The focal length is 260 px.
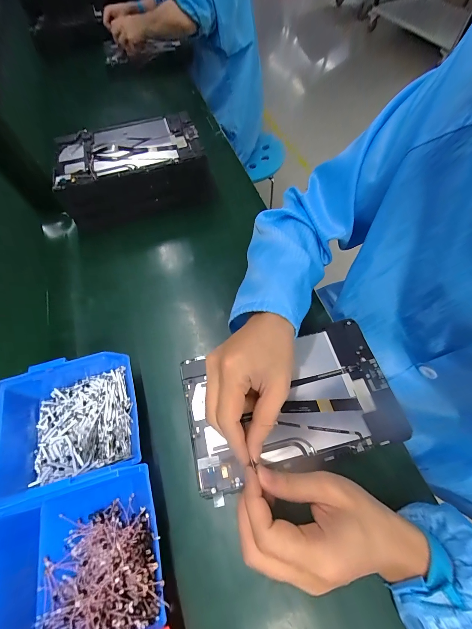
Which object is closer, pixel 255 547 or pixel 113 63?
pixel 255 547

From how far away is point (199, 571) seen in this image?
0.884ft

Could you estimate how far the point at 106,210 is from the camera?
454 millimetres

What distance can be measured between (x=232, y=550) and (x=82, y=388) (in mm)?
247

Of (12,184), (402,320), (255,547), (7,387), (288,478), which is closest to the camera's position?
(255,547)

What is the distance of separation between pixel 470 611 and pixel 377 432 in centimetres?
13.6

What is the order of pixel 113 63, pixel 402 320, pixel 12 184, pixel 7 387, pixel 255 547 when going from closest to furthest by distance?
1. pixel 255 547
2. pixel 7 387
3. pixel 402 320
4. pixel 12 184
5. pixel 113 63

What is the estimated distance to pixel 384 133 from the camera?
0.281m

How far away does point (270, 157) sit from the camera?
0.971 m

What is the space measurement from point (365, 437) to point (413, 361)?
125mm

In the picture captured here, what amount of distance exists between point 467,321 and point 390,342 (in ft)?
0.424

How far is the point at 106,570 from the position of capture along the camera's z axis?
0.235 meters

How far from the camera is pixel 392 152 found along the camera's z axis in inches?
10.52

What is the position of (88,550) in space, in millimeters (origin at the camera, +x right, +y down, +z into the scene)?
(-145, 231, 258)

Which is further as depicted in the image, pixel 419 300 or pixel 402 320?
pixel 402 320

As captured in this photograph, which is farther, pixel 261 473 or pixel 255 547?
pixel 261 473

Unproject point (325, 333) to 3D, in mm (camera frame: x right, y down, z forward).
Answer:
(121, 25, 358)

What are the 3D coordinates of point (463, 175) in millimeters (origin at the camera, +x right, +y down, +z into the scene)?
(197, -121, 229)

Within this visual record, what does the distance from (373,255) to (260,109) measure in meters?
0.768

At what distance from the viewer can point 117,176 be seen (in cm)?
41.5

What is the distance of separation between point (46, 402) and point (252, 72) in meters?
0.911

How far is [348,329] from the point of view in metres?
0.356

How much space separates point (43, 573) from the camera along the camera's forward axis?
0.259 meters
